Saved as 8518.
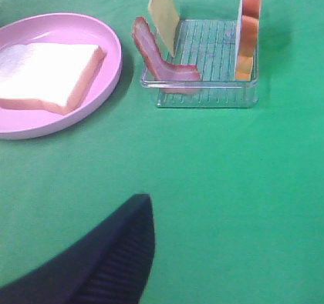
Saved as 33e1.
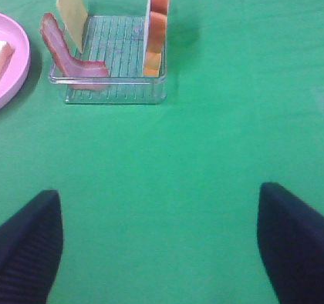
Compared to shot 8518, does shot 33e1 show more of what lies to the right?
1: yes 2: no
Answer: 1
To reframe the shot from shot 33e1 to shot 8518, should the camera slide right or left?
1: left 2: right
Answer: 1
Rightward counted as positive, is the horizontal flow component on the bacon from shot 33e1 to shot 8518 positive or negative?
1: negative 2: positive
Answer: 2
